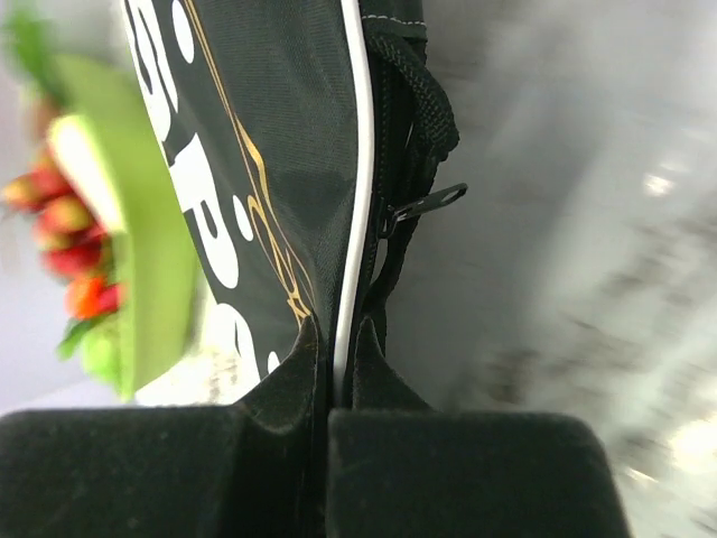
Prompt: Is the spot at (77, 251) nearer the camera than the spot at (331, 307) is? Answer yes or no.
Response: No.

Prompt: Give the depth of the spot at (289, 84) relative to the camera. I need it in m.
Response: 0.128 m.

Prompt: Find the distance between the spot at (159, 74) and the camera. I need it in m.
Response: 0.223 m.

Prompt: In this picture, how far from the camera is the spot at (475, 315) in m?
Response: 0.206 m.

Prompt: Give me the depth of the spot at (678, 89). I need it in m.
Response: 0.129 m.

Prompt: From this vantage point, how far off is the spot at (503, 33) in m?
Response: 0.162 m.

